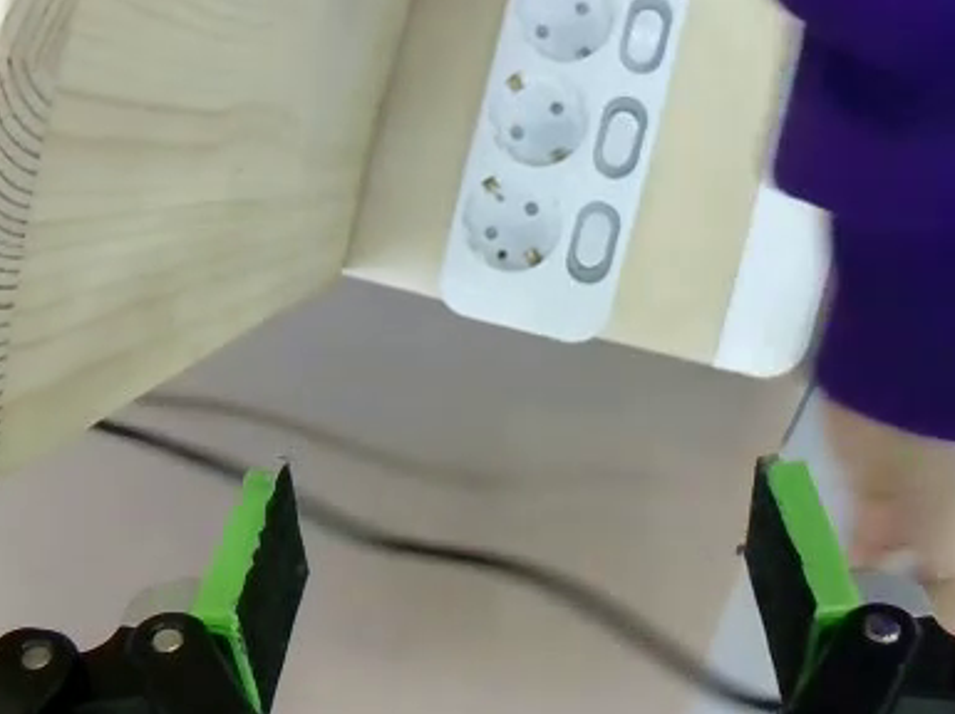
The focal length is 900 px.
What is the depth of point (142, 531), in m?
0.45
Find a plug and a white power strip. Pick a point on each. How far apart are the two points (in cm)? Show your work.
Plug: at (514, 221), depth ~ 34.6 cm
White power strip: at (591, 30), depth ~ 34.0 cm
Offset across the image ~ 8.0 cm
Depth offset = 34.6 - 34.0 = 0.6 cm
Distance = sqrt(offset across the image**2 + depth offset**2) = sqrt(8.0**2 + 0.6**2) = 8.0 cm
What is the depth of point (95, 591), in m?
0.46
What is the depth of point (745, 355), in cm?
38.7
